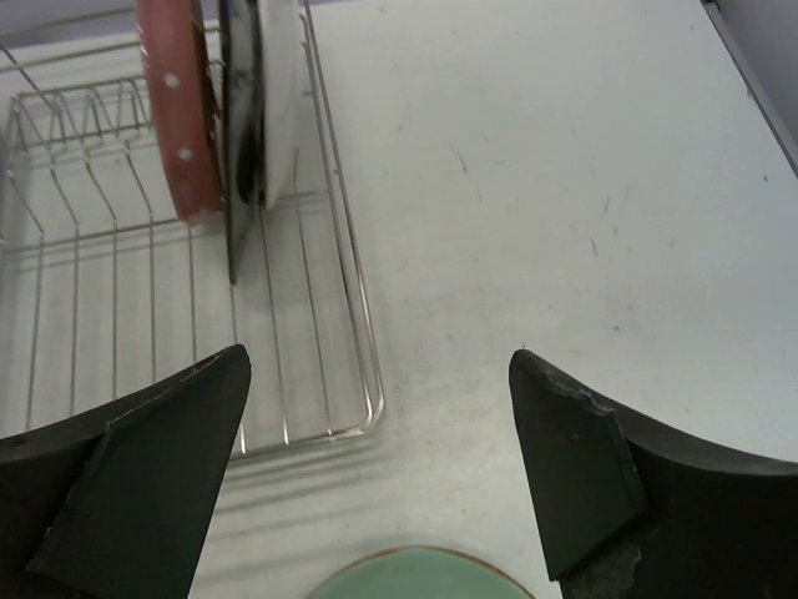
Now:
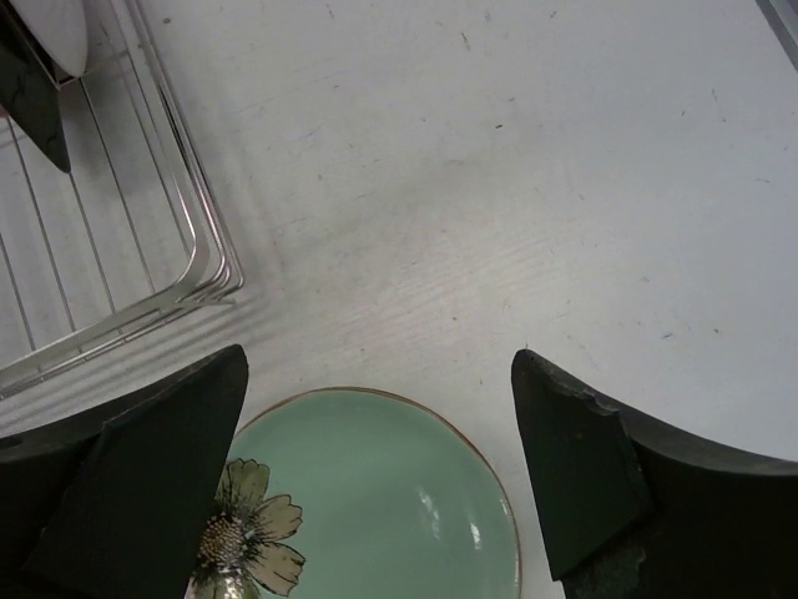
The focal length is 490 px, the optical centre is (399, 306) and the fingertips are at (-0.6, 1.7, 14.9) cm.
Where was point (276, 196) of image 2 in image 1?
[405, 345]
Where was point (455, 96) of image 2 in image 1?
[580, 293]
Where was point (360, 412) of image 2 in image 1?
[446, 576]
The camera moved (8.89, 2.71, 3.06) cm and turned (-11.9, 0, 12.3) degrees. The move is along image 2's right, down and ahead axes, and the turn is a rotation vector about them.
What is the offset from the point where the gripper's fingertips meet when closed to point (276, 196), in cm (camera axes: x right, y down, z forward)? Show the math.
In image 1: (405, 345)
Lens distortion: small
Without the rotation = (405, 345) rotated by (11.9, 0, -12.3) degrees = (402, 241)
Shift in x = 402 - 276 = 126 px
Pixels from centre = 402 - 399 = 3 px
Depth = (focal length * move right - pixels from centre * move ahead) / shift = (490 * 8.89 - 3 * 3.06) / 126 = (4356.1 - 9.18) / 126 = 4346.92 / 126 = 34.5 cm
Right of the camera = (x - centre x) * depth / focal length = (276 - 399) * 34.5 / 490 = -8.7 cm
Down from the camera = (y - centre y) * depth / focal length = (196 - 306) * 34.5 / 490 = -7.7 cm
From the fingertips = (right, down, depth) - fingertips = (-8.7, -7.7, 34.5) - (-0.6, 1.7, 14.9) = (-8.1, -9.4, 19.6) cm
Between the fingers? no
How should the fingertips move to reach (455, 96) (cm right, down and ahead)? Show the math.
In image 1: (580, 293)
Lens distortion: small
Without the rotation = (580, 293) rotated by (11.9, 0, -12.3) degrees = (568, 150)
Shift in x = 568 - 455 = 113 px
Pixels from centre = 568 - 399 = 169 px
Depth = (focal length * move right - pixels from centre * move ahead) / shift = (490 * 8.89 - 169 * 3.06) / 113 = (4356.1 - 517.14) / 113 = 3838.96 / 113 = 34.0 cm
Right of the camera = (x - centre x) * depth / focal length = (455 - 399) * 34.0 / 490 = 3.9 cm
Down from the camera = (y - centre y) * depth / focal length = (96 - 306) * 34.0 / 490 = -14.6 cm
From the fingertips = (right, down, depth) - fingertips = (3.9, -14.6, 34.0) - (-0.6, 1.7, 14.9) = (4.5, -16.3, 19.1) cm
Between the fingers? no
